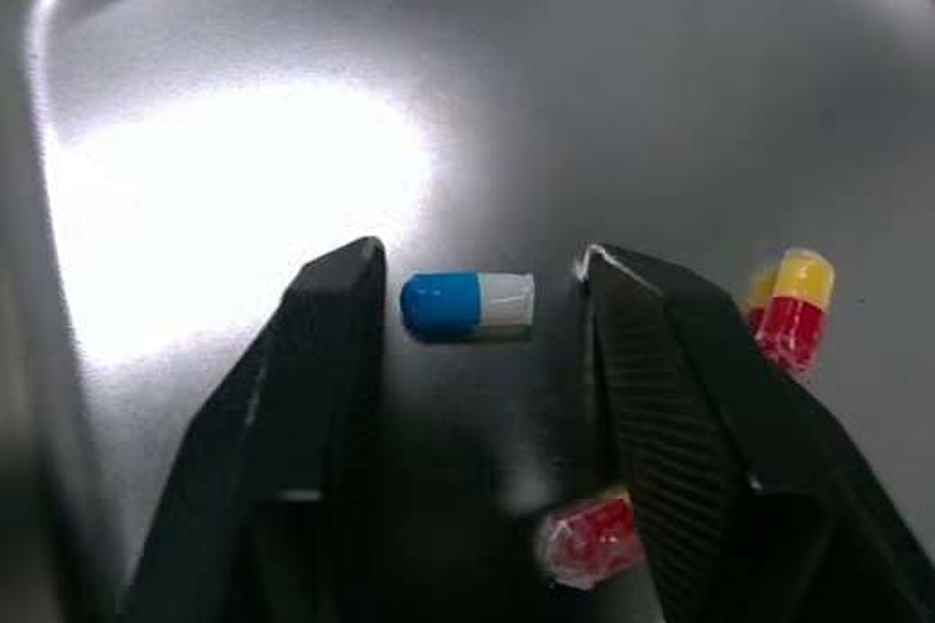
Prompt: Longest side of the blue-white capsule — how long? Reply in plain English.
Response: It's about 1.9 cm long.

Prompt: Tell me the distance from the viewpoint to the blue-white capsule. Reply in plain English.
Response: 9.8 cm or so.

